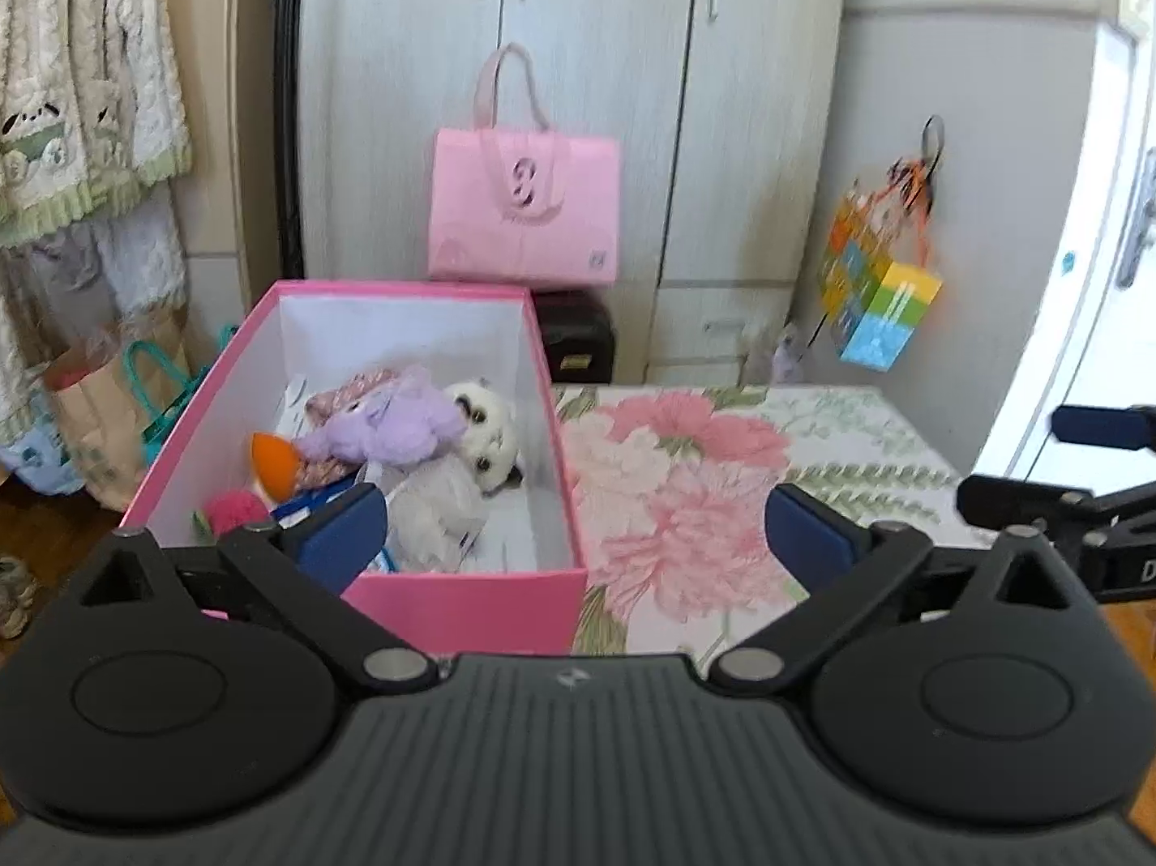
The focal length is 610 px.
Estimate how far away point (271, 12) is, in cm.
103.3
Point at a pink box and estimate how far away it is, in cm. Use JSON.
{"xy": [515, 599], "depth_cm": 22.1}
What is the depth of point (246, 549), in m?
0.082
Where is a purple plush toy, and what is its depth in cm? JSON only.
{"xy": [402, 420], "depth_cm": 31.8}
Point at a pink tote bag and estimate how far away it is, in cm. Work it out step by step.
Pixel: (524, 205)
Opposite edges: (435, 158), (619, 170)
Apparent size = √((619 - 435)² + (170 - 158)²) = 184 px
Real size ≈ 31.2 cm
Depth = focal length · real size / apparent size = 610 · 31.2 / 184 = 103.4 cm
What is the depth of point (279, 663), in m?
0.056
